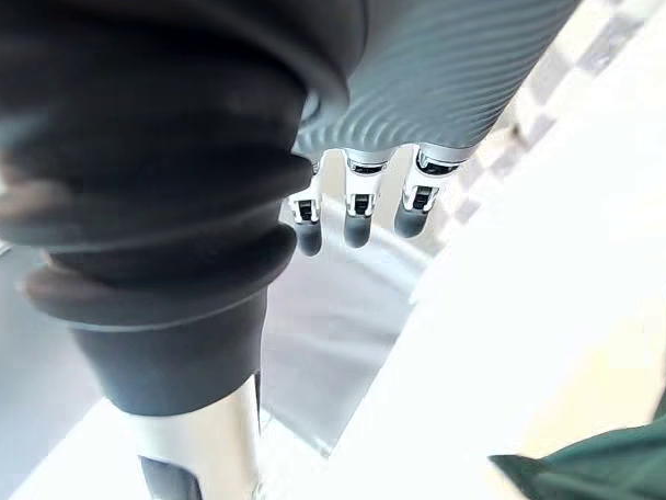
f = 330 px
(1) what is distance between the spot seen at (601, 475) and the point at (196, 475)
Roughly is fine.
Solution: 0.22 m
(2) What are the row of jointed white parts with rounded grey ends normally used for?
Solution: Gripping objects
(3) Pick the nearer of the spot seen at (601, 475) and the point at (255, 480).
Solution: the point at (255, 480)
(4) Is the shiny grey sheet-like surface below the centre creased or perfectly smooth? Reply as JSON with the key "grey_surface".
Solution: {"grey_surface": "creased"}
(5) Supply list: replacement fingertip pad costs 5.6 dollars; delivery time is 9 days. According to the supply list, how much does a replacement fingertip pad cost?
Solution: A replacement fingertip pad costs 5.6 dollars.
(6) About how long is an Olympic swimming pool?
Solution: 50 metres
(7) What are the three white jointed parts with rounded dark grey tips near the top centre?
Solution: Robot fingers
